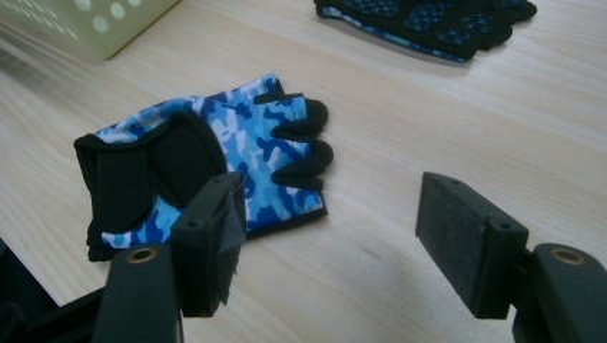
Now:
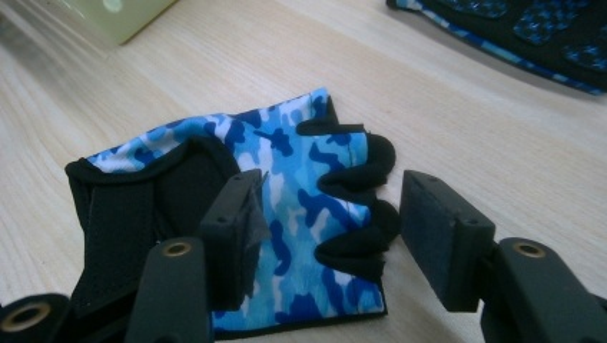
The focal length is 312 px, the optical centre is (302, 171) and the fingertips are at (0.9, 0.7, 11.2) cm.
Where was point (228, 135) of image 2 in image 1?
[202, 108]
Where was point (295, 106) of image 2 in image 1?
[252, 86]
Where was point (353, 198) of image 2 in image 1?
[296, 138]
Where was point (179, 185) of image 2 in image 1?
[166, 150]
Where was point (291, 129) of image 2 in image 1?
[250, 101]
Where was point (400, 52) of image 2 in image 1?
[328, 46]
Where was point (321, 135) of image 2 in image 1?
[271, 101]
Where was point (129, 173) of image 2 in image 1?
[126, 143]
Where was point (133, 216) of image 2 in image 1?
[132, 173]
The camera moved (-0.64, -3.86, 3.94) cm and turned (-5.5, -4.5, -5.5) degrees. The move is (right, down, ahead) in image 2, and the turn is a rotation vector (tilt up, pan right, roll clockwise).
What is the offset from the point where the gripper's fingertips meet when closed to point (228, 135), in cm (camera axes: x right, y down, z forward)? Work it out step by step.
Same point in image 1: (202, 108)
Lens distortion: small
Without the rotation = (202, 108) rotated by (5.5, 4.5, 5.5) degrees = (234, 70)
Disparity in y = 70 − 135 = -65 px
Pixels from centre = 70 − 171 = -101 px
Depth = (focal length × move down − pixels from centre × move ahead) / disparity = (312 × (-3.86) − (-101) × 3.94) / (-65) = (-1204.32 − (-397.94)) / (-65) = -806.38 / (-65) = 12.4 cm
Right of the camera = (x − centre x) × depth / focal length = (228 − 302) × 12.4 / 312 = -2.9 cm
Down from the camera = (y − centre y) × depth / focal length = (135 − 171) × 12.4 / 312 = -1.4 cm
From the fingertips = (right, down, depth) − fingertips = (-2.9, -1.4, 12.4) − (0.9, 0.7, 11.2) = (-3.8, -2.1, 1.2) cm
Is that point where the fingertips would close? no
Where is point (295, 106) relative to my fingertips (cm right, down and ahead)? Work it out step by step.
Same point in image 1: (252, 86)
Lens distortion: small
Without the rotation = (252, 86) rotated by (5.5, 4.5, 5.5) degrees = (286, 50)
Disparity in y = 50 − 106 = -56 px
Pixels from centre = 50 − 171 = -121 px
Depth = (focal length × move down − pixels from centre × move ahead) / disparity = (312 × (-3.86) − (-121) × 3.94) / (-56) = (-1204.32 − (-476.74)) / (-56) = -727.58 / (-56) = 13.0 cm
Right of the camera = (x − centre x) × depth / focal length = (295 − 302) × 13.0 / 312 = -0.3 cm
Down from the camera = (y − centre y) × depth / focal length = (106 − 171) × 13.0 / 312 = -2.7 cm
From the fingertips = (right, down, depth) − fingertips = (-0.3, -2.7, 13.0) − (0.9, 0.7, 11.2) = (-1.2, -3.4, 1.8) cm
Is that point where the fingertips would close? no
